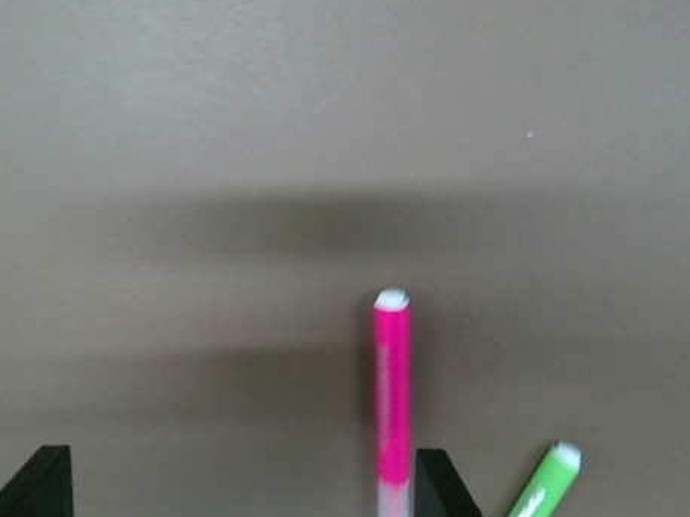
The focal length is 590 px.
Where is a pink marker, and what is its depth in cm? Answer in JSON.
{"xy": [393, 392], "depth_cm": 28.0}
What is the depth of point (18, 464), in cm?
29.0
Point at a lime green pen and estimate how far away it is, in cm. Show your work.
Location: (544, 484)
Opposite edges: (532, 476), (563, 496)
Apparent size = sqrt((563 - 532)^2 + (496 - 476)^2) = 37 px
Physical size: about 1.7 cm
Distance from the camera = focal length * physical size / apparent size = 590 * 1.7 / 37 = 27.1 cm
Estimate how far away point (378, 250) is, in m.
0.272
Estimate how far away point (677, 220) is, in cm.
27.2
